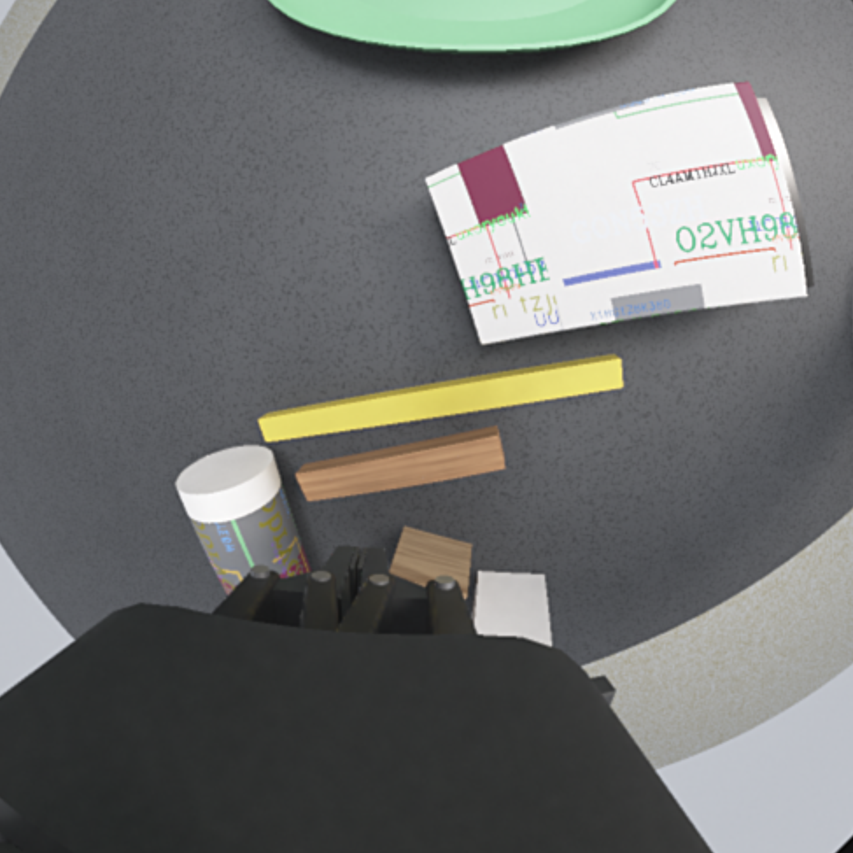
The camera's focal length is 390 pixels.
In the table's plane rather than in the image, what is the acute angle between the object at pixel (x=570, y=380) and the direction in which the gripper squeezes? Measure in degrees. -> 16
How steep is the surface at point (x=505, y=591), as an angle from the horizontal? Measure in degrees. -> 90
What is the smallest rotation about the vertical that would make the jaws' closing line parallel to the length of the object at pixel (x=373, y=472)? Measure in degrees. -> 19
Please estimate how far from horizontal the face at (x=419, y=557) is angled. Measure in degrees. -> 90
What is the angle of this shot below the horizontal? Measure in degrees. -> 65
